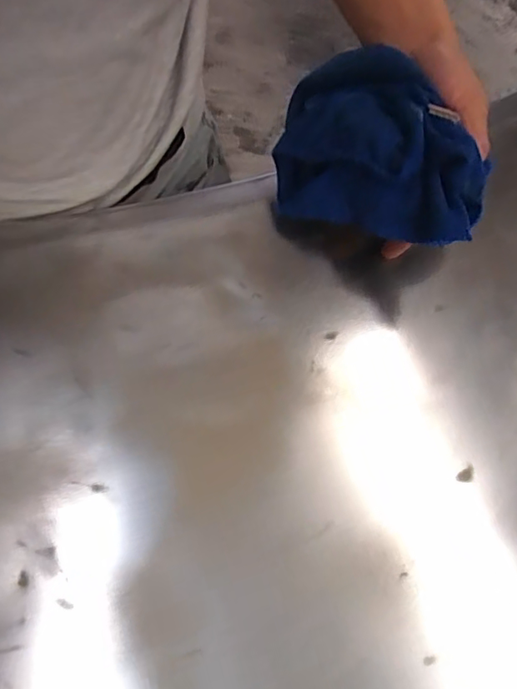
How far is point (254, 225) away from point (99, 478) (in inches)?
8.86

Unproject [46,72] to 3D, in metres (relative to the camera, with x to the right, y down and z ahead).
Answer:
(-0.133, -0.170, 0.323)

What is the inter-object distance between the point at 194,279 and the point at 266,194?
0.097 metres

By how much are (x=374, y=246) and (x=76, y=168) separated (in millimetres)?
240

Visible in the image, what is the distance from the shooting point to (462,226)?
0.321 meters

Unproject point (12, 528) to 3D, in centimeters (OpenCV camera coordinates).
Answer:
(-16.3, 12.2, 34.4)

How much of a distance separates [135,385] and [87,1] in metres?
0.245

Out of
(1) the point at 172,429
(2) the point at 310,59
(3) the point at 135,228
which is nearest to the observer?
(1) the point at 172,429

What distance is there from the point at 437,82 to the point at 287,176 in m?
0.119

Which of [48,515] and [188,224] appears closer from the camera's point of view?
[48,515]

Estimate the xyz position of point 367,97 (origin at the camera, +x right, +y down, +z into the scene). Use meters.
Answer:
(0.075, -0.171, 0.357)

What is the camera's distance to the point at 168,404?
1.237 feet

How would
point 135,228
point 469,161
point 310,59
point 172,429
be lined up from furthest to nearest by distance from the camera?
point 310,59 → point 135,228 → point 172,429 → point 469,161

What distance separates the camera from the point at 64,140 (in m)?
0.374

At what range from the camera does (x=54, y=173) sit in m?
0.392

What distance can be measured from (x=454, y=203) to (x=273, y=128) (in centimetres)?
141.1

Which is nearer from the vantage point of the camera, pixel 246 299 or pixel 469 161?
pixel 469 161

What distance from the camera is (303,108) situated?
1.316 feet

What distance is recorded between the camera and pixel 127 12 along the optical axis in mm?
335

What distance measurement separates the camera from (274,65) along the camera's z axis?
1.623 meters

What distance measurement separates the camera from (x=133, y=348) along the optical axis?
386mm

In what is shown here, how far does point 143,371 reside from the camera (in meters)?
0.381
